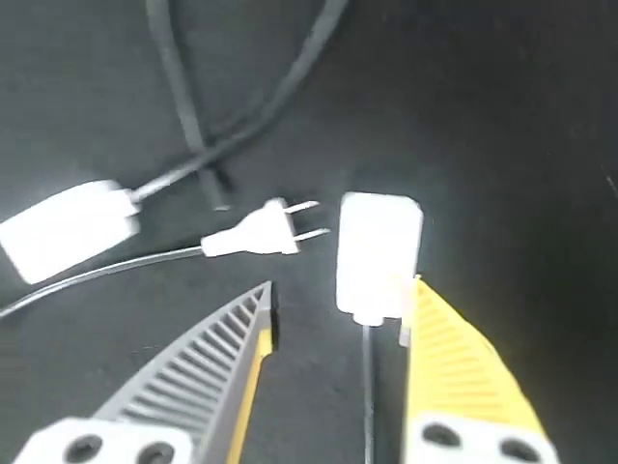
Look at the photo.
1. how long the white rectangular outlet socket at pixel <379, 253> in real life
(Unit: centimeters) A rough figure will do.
6 cm
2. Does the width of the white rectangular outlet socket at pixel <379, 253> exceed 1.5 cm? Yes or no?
Yes
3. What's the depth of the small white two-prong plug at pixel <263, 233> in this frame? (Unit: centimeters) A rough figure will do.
19 cm
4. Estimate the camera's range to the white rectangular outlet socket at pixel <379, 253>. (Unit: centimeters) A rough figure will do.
17 cm
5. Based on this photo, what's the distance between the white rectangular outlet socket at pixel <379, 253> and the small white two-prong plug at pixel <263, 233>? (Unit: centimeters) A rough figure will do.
5 cm
